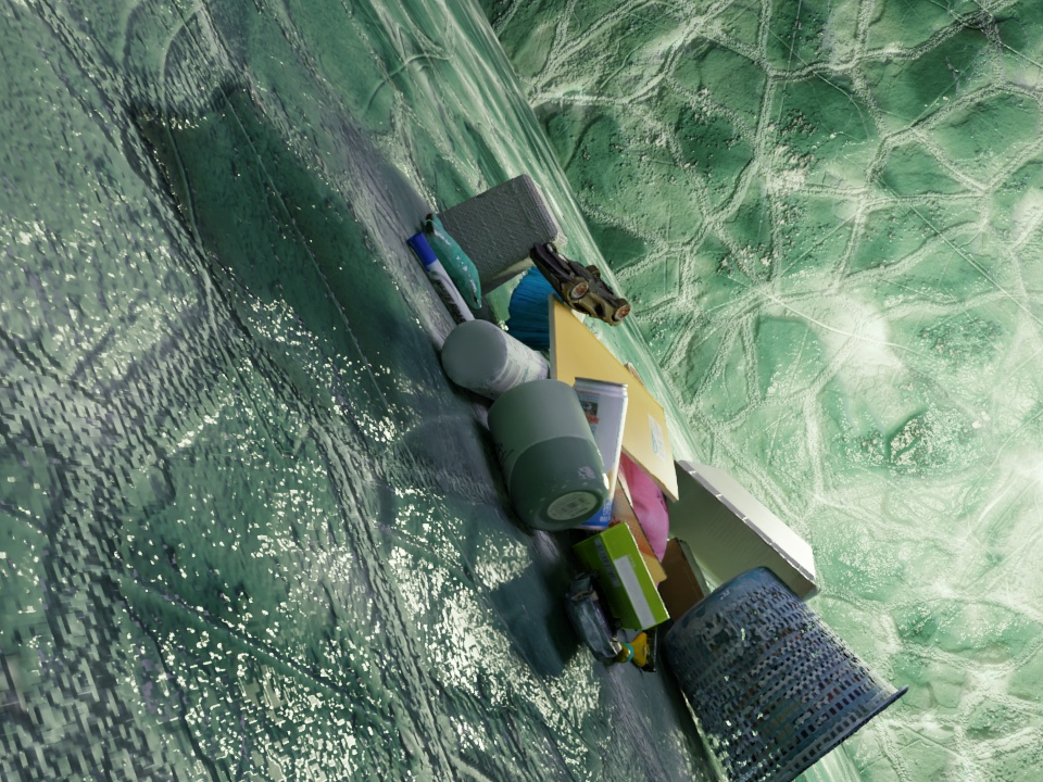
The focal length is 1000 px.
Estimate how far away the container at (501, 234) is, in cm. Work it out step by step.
Opposite edges: (462, 249), (546, 200)
True size ≈ 10.3 cm
Apparent size = √((546 − 462)² + (249 − 200)²) = 97 px
Depth = focal length × true size / apparent size = 1000 × 10.3 / 97 = 106.2 cm
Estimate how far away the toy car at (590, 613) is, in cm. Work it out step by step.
Opposite edges: (573, 578), (610, 663)
True size ≈ 7.4 cm
Apparent size = √((610 − 573)² + (663 − 578)²) = 93 px
Depth = focal length × true size / apparent size = 1000 × 7.4 / 93 = 79.6 cm
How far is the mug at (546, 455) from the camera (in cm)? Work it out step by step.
Opposite edges: (525, 382), (570, 529)
True size ≈ 13.0 cm
Apparent size = √((570 − 525)² + (529 − 382)²) = 154 px
Depth = focal length × true size / apparent size = 1000 × 13.0 / 154 = 84.4 cm
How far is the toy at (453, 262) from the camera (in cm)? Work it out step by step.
Opposite edges: (426, 215), (483, 304)
True size ≈ 10.3 cm
Apparent size = √((483 − 426)² + (304 − 215)²) = 106 px
Depth = focal length × true size / apparent size = 1000 × 10.3 / 106 = 97.2 cm
